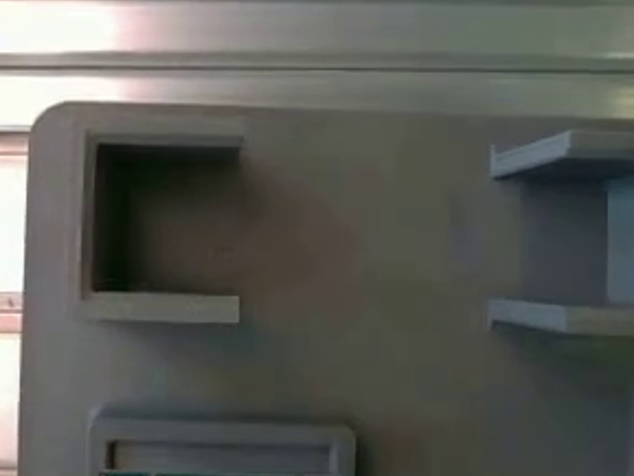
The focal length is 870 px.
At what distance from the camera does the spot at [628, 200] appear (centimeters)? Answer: approx. 20.6 centimeters
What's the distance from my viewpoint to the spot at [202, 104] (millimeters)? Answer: approx. 209 millimeters
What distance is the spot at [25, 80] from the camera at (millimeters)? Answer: approx. 201 millimeters
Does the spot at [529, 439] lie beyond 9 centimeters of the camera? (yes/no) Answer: yes
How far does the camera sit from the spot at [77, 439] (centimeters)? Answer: approx. 19.5 centimeters
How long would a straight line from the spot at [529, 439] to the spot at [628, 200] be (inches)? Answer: approx. 2.3 inches
